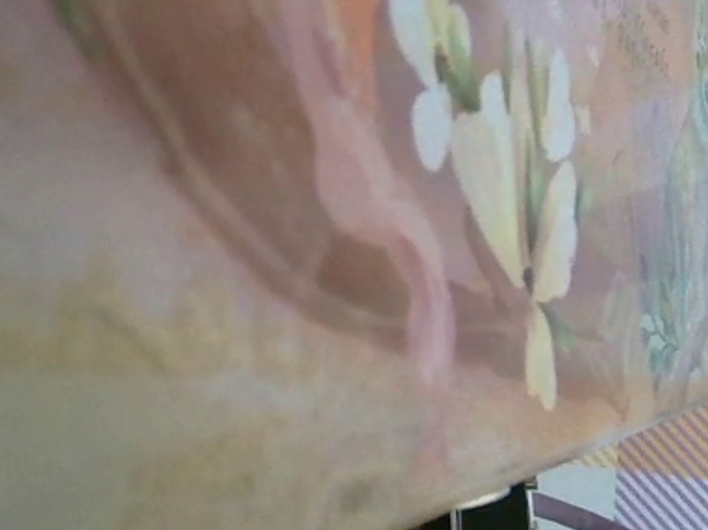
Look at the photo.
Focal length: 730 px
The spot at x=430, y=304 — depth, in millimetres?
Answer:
75 mm
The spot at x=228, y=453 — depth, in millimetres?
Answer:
54 mm
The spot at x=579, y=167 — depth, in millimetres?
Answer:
106 mm
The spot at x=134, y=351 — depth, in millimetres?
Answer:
48 mm
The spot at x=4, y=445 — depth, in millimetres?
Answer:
41 mm
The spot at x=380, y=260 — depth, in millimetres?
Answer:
68 mm
